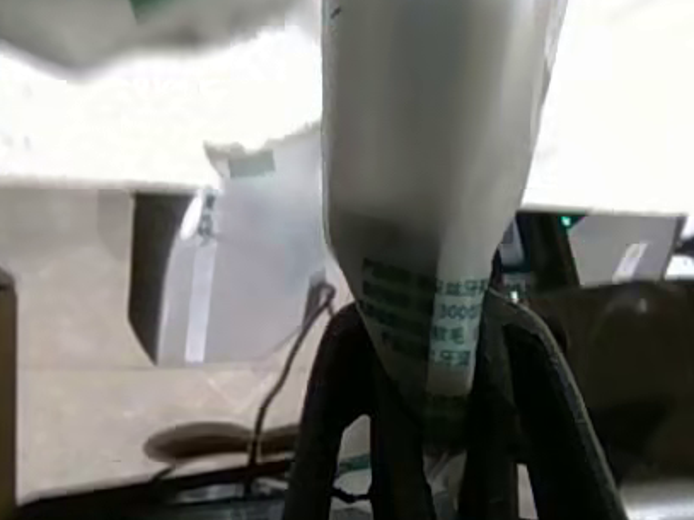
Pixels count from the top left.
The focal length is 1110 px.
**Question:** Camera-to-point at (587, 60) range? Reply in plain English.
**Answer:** Along the camera's viewing axis, the point at (587, 60) is 24.5 centimeters out.

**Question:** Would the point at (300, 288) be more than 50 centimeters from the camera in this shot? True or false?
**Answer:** True.

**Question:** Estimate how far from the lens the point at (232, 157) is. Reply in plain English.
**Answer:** From the viewpoint of this photo, the point at (232, 157) is 24.4 centimeters away.

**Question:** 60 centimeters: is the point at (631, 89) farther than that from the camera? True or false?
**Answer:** False.

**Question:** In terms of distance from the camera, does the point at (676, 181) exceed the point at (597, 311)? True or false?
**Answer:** False.

